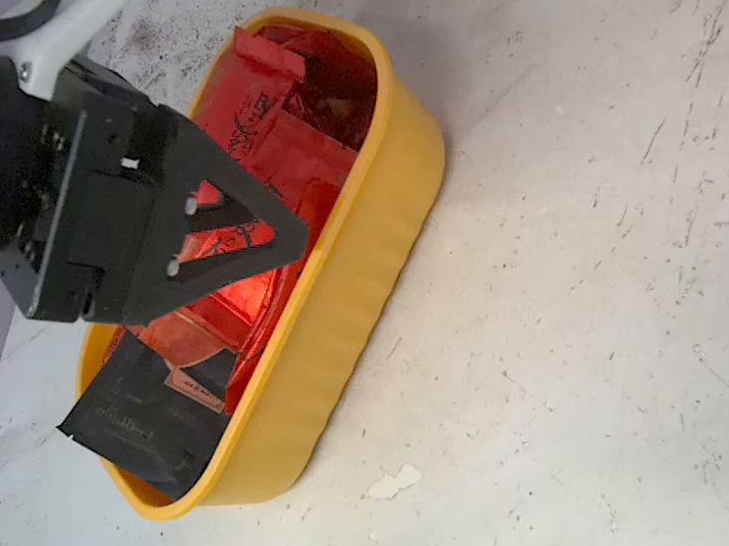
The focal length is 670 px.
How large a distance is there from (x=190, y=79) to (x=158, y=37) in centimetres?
9.4

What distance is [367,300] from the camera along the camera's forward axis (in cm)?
33.9

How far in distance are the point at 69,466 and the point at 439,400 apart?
1.129 ft

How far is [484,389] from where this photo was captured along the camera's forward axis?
0.298 meters

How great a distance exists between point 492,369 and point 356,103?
164mm

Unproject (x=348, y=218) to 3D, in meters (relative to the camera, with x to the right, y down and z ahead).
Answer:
(-0.004, -0.022, 0.305)

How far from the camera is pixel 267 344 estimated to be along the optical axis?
309mm

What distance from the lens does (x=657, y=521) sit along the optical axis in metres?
0.229

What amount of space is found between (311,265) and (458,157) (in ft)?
0.337

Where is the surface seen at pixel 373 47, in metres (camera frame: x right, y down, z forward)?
(0.007, -0.096, 0.319)

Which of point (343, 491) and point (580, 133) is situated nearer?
point (580, 133)

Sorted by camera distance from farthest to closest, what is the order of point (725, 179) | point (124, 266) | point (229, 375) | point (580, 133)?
1. point (229, 375)
2. point (580, 133)
3. point (725, 179)
4. point (124, 266)

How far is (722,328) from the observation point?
0.233 m

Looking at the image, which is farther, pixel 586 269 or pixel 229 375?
pixel 229 375

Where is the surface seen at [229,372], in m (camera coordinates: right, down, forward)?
(-0.062, 0.046, 0.336)

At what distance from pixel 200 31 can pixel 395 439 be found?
1.321 ft

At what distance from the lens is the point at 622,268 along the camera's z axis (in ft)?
0.882

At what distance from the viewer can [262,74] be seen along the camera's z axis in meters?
0.367

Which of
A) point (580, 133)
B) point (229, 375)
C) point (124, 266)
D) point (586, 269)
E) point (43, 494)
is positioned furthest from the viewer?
point (43, 494)

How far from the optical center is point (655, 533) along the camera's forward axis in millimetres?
228

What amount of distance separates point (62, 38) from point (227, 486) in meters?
0.187

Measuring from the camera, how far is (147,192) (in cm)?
22.5
